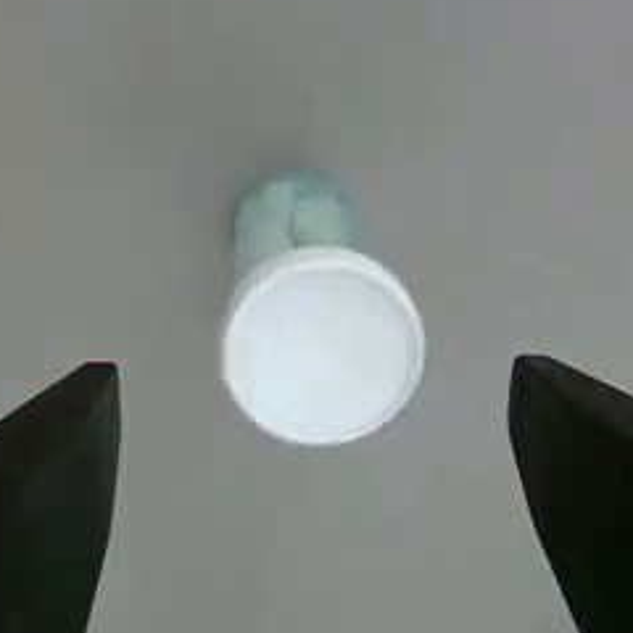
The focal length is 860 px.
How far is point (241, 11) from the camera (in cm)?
16.0
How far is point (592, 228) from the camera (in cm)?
17.1
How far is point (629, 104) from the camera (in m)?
0.163
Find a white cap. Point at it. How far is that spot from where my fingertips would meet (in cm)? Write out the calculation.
Where the fingertips would meet: pixel (333, 401), depth ≈ 10.9 cm
White cap: pixel (323, 333), depth ≈ 12.0 cm
Forward = object depth - fingertip depth = 12.0 - 10.9 = 1.1 cm
Right of the fingertips ≈ 0.0 cm
Down from the fingertips ≈ -0.8 cm
Total distance = sqrt(forward^2 + right^2 + down^2) = sqrt(1.1^2 + 0.0^2 + (-0.8)^2) = 1.4 cm
